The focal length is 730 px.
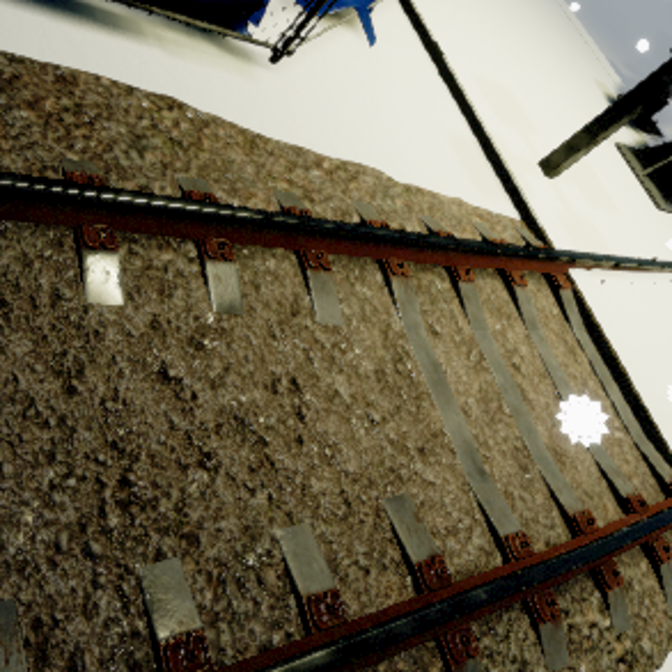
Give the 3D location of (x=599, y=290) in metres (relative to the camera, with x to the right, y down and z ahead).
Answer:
(2.36, -0.46, 6.76)

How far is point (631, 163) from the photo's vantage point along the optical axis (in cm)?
928

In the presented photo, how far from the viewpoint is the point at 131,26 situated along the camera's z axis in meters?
4.56

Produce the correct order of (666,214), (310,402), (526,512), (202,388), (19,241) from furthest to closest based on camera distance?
(666,214)
(526,512)
(310,402)
(202,388)
(19,241)

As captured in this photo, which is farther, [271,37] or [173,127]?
[271,37]

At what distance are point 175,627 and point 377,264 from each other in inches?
105

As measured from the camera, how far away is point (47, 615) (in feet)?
8.48

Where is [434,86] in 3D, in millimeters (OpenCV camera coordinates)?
(994, -2556, 7180)

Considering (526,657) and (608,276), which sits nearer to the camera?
(526,657)

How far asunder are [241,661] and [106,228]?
75.1 inches

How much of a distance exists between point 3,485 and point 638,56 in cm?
1558

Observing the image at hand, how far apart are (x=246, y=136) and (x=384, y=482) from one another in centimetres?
237

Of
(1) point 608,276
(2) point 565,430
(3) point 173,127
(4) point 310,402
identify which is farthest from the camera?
(1) point 608,276

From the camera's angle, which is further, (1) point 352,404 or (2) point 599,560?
(2) point 599,560

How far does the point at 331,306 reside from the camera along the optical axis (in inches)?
170

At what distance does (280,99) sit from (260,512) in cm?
317

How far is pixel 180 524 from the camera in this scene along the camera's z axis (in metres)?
3.07

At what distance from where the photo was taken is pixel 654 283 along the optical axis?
767 cm

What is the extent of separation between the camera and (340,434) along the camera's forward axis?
3.90 meters

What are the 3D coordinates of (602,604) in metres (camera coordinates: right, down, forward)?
(1.52, 1.50, 4.63)

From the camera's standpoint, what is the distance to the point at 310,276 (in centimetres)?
426

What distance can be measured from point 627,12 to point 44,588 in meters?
18.3

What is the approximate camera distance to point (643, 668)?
185 inches
